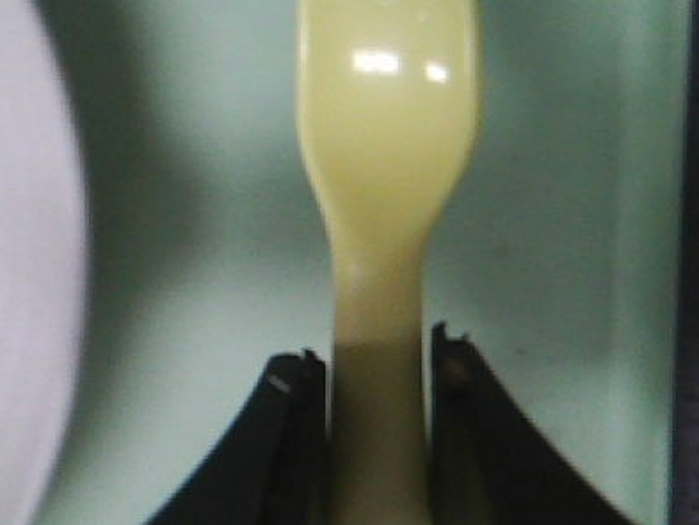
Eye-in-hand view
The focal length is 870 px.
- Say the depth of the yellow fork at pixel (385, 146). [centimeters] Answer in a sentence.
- In camera coordinates, the yellow fork at pixel (385, 146) has a depth of 11.5 cm.
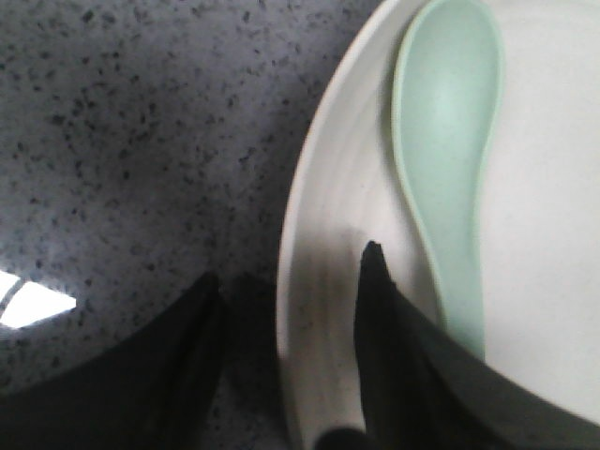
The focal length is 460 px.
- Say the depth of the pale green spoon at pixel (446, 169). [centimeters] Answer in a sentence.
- In camera coordinates, the pale green spoon at pixel (446, 169) has a depth of 13.2 cm.
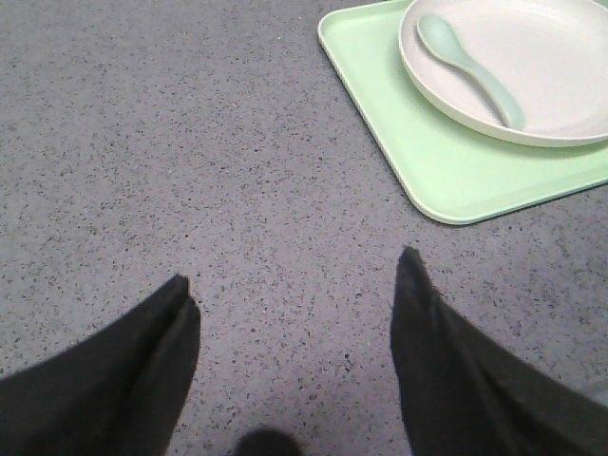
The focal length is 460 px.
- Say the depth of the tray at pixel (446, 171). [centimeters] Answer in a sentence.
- In camera coordinates, the tray at pixel (446, 171) has a depth of 36.7 cm.
